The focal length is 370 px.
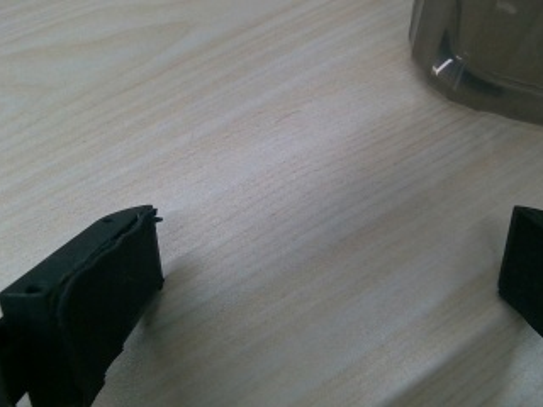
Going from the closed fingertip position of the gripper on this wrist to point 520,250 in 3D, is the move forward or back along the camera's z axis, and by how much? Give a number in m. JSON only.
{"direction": "back", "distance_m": 0.035}

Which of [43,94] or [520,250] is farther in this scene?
[43,94]

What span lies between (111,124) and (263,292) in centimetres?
7.7

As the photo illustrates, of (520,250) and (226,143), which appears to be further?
(226,143)

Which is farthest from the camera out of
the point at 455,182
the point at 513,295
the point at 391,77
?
the point at 391,77

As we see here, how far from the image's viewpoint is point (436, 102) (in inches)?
4.89

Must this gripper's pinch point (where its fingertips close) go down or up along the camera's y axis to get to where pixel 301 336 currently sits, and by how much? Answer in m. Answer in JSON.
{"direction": "down", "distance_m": 0.027}

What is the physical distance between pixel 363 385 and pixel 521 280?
0.044 metres

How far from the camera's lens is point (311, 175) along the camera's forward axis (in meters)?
0.114

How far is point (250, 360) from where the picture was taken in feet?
0.303

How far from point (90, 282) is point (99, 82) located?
94 millimetres

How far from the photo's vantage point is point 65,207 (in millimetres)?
114

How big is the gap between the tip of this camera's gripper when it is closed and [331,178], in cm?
1.5

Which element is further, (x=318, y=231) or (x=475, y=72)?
(x=475, y=72)

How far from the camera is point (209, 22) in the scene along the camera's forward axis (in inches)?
5.80

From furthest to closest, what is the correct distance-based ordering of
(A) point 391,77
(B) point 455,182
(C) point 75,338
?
(A) point 391,77, (B) point 455,182, (C) point 75,338

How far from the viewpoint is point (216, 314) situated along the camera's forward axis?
0.321 feet

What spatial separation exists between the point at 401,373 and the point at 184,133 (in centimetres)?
9.6

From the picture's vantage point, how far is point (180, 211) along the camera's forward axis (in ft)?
0.366

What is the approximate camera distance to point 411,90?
0.416 ft

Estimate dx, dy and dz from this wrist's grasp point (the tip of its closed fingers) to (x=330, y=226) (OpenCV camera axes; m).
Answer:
(-0.001, -0.001, -0.006)

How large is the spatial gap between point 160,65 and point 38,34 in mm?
53

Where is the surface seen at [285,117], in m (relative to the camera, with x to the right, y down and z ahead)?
(0.005, -0.029, 0.125)

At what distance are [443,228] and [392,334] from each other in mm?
35

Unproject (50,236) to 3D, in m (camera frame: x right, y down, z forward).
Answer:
(-0.064, 0.010, 0.111)

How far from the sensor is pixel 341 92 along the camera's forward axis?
128 mm

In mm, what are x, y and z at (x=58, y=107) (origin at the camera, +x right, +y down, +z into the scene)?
(-73, -33, 132)
